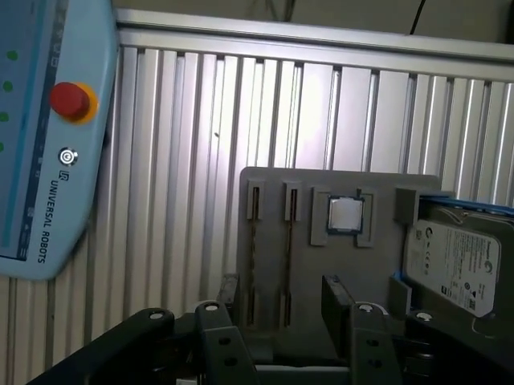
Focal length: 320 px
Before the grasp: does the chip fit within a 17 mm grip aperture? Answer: Nope
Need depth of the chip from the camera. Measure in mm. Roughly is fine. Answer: About 312 mm from the camera.
